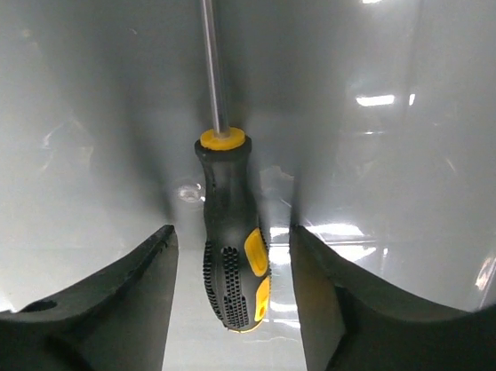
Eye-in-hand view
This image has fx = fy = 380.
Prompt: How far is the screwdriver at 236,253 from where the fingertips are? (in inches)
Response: 0.6 in

